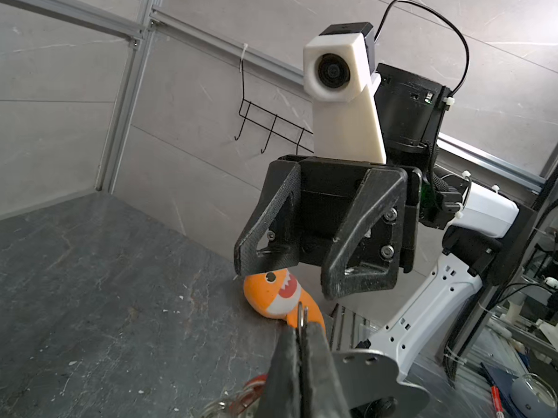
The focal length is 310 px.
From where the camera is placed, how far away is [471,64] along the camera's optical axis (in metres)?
0.619

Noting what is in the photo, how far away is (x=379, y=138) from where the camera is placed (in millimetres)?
196

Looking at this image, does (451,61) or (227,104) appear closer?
(451,61)

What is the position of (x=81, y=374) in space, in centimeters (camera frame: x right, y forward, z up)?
(-27.5, 49.6, -21.3)

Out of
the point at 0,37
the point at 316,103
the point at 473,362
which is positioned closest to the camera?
the point at 316,103

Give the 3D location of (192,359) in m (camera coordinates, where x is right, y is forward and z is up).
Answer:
(-0.142, 0.577, -0.232)

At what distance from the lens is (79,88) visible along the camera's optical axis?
2.404 ft

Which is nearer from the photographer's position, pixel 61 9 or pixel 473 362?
pixel 61 9

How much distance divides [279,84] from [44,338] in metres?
0.624

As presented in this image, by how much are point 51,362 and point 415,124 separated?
0.562m

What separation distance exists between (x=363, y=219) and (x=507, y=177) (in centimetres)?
66.9

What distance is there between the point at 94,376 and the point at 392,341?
17.16 inches

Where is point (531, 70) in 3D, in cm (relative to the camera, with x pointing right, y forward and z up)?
(53.3, 59.1, 27.3)

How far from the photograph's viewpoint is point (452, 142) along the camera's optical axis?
65.1 cm

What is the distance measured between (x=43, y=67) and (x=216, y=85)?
0.351 m

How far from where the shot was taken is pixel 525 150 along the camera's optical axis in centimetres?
63.6

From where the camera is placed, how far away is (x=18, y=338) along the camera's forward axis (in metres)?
0.507

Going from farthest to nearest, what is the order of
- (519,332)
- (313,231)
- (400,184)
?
(519,332), (313,231), (400,184)

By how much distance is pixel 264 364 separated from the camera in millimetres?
622

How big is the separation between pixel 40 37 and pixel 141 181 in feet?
1.350

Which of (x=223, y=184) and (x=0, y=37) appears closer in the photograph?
(x=0, y=37)

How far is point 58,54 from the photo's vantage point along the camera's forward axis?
2.126 feet

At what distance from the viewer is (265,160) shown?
81.6 centimetres
